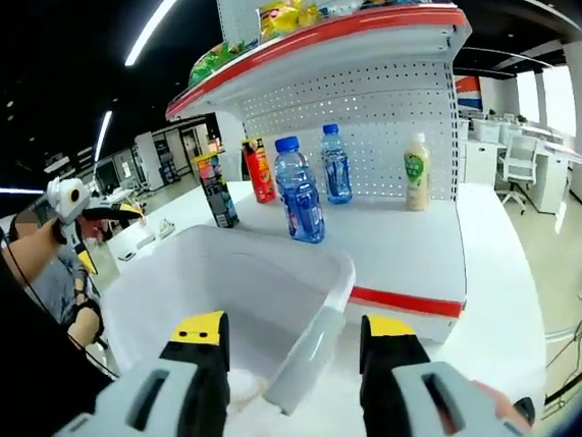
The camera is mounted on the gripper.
**Question:** Tell me the distance from the camera to the surface at (127, 272). Measure in cm. Digits only.
**Answer:** 35

**Question:** Tell me whether the surface at (341, 356) is closer to the camera than the surface at (156, 65).
**Answer:** Yes

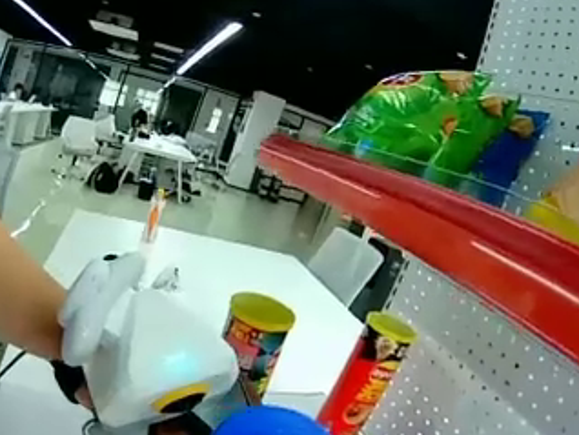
**Question:** Tell me the distance from the camera to the surface at (232, 93). Measure in cm. Digits only.
**Answer:** 701

**Question:** Tell me whether the surface at (558, 401) is closer to the camera than the surface at (2, 30).
**Answer:** Yes

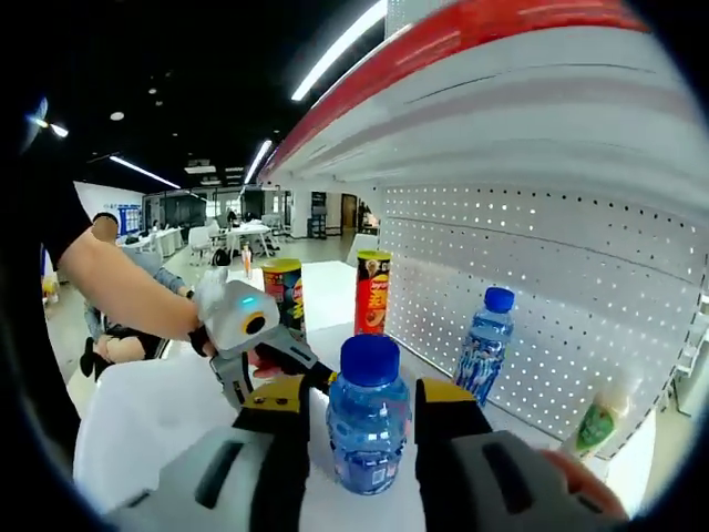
**Question:** Tell me the distance from the camera to the surface at (460, 302). Measure in cm. Digits only.
**Answer:** 40

**Question:** Tell me whether the surface at (433, 402) is closer to the camera than the surface at (309, 121).
**Answer:** Yes

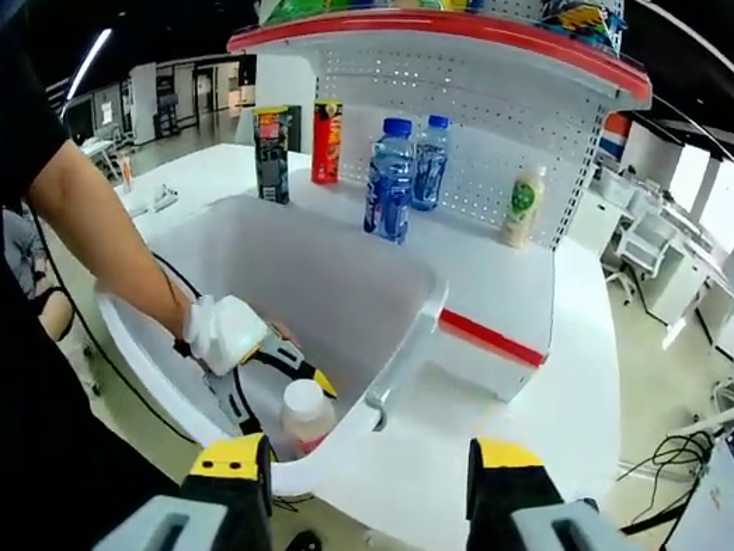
**Question:** Tell me the distance from the camera to the surface at (176, 186). Measure in cm. Digits only.
**Answer:** 115

**Question:** Tell me whether the surface at (458, 253) is closer to the camera than the surface at (183, 186).
**Answer:** Yes

